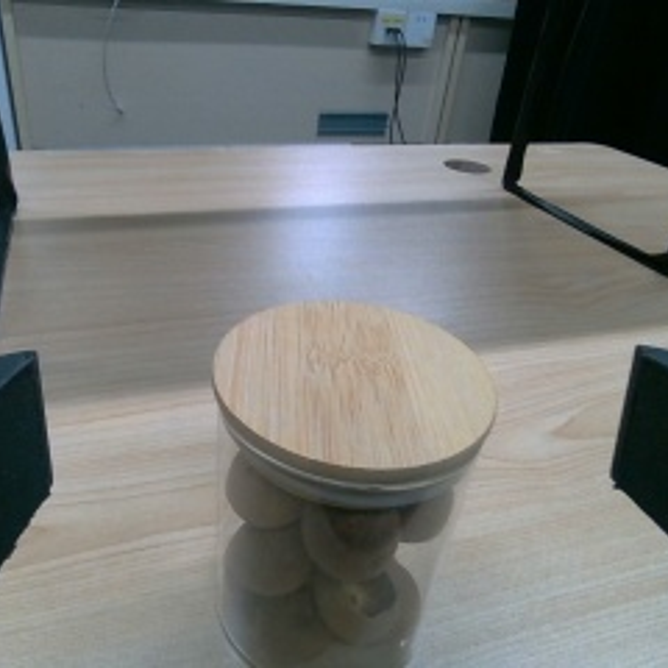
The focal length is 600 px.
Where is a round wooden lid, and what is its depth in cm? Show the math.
Location: (407, 418)
Edges: (215, 392), (494, 392)
Span in the image = 494 − 215 = 279 px
Physical span ≈ 5.9 cm
Depth = focal length × physical span / span in the image = 600 × 5.9 / 279 = 12.7 cm
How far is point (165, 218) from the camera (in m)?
0.43
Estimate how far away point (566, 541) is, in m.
0.20
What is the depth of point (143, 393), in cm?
25.2
